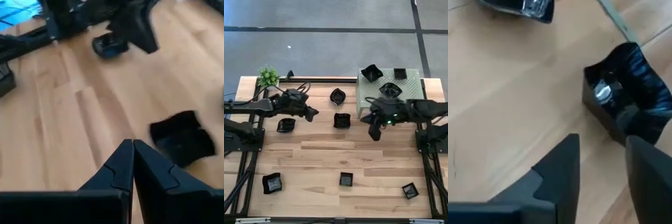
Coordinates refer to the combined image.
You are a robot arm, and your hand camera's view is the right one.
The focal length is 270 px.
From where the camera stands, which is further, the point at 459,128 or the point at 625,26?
the point at 625,26

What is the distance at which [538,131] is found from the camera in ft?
0.72

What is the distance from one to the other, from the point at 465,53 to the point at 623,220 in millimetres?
188

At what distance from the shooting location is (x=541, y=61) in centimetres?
24.2

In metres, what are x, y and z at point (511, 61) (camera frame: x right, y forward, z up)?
(-0.039, 0.227, 0.042)

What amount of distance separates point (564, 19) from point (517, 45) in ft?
0.22

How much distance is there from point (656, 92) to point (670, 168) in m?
0.20

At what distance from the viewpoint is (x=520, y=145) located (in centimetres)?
21.0

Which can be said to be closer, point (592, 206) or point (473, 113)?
point (473, 113)

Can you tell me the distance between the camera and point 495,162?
0.646ft

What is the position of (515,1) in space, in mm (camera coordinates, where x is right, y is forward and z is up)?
(-36, 226, 91)

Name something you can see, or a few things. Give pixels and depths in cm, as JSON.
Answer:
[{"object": "wavy-edged plate", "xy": [631, 103], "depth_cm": 27.5}]

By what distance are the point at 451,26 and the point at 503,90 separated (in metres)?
0.06

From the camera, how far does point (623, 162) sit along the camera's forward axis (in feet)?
0.83

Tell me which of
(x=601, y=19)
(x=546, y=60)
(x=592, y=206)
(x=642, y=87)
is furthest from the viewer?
(x=601, y=19)

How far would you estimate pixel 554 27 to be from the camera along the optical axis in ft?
0.86

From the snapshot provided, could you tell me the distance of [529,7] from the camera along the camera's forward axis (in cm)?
22.2

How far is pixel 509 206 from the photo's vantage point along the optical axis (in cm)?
3.5
